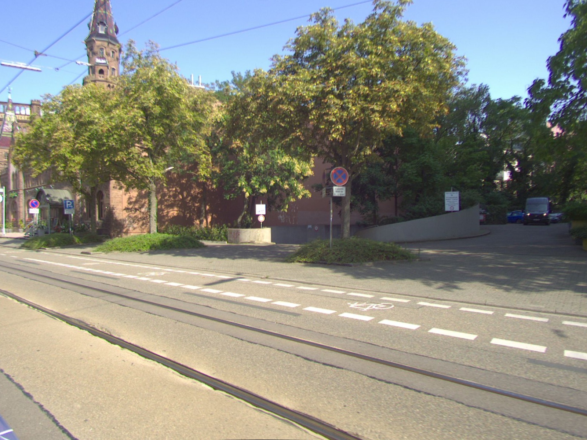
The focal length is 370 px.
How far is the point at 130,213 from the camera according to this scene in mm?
29779

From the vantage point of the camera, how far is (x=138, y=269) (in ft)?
40.2

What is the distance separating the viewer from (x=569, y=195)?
57807mm

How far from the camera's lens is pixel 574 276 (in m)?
9.42

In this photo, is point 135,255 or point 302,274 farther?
point 135,255

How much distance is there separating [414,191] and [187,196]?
18753 mm

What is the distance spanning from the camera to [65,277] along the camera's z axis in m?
10.1

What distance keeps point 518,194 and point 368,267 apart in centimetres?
5364

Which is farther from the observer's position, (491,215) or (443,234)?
(491,215)

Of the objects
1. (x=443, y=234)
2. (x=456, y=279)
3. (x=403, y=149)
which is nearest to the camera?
(x=456, y=279)

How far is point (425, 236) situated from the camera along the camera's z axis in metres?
24.0

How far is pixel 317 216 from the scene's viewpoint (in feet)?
124

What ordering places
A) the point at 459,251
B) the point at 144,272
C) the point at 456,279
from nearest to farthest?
the point at 456,279
the point at 144,272
the point at 459,251

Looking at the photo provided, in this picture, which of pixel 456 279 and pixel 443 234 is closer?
pixel 456 279

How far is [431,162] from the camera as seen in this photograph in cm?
2408

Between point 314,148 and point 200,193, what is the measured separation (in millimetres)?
21027

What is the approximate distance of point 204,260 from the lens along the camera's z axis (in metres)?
14.5

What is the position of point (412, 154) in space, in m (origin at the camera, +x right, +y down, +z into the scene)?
(8.32, -4.48, 26.55)

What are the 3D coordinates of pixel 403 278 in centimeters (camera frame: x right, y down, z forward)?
(274, 144, 944)

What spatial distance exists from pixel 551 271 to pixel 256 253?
35.9ft

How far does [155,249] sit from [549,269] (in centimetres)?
1641

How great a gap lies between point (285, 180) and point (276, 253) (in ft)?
28.5

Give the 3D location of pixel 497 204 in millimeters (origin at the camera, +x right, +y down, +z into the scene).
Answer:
(25750, -1981, 48676)
